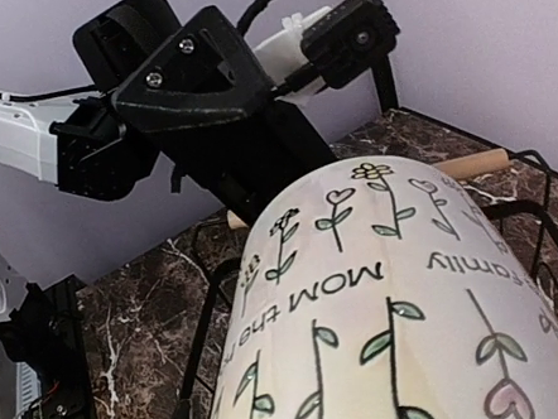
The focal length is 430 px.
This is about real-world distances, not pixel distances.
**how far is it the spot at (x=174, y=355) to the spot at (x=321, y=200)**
48 cm.

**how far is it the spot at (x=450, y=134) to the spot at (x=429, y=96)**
10 cm.

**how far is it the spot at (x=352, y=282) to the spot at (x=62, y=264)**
76 cm.

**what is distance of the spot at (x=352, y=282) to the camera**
8 cm.

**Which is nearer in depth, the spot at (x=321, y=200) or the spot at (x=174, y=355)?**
The spot at (x=321, y=200).

